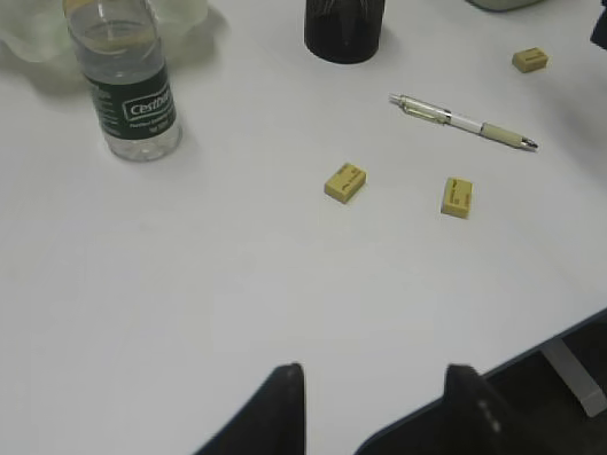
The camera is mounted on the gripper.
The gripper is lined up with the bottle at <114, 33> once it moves 16.8 centimetres left and 7.7 centimetres up.
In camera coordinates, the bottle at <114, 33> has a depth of 37.7 centimetres.
